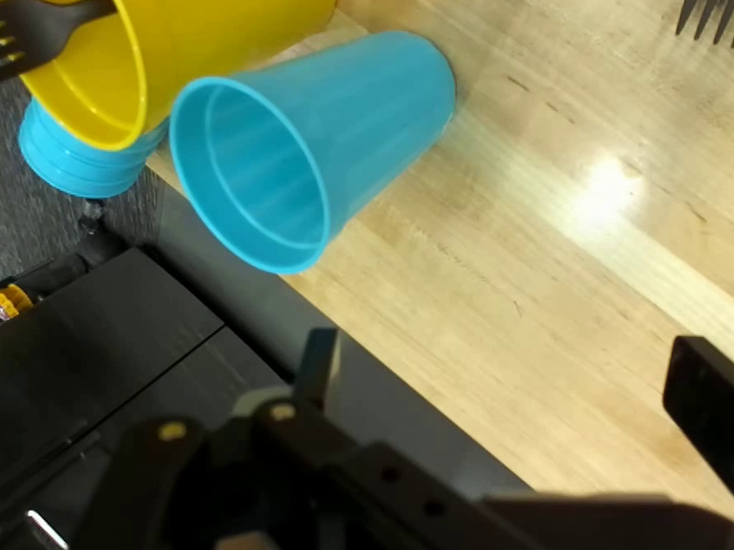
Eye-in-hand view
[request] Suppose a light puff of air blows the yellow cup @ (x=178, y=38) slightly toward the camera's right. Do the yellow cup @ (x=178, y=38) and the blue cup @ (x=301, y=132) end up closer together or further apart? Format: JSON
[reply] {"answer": "closer together"}
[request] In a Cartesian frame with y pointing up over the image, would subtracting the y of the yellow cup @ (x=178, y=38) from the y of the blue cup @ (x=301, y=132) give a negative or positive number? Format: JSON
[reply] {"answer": "negative"}
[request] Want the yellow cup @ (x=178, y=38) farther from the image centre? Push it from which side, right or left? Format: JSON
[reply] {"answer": "right"}
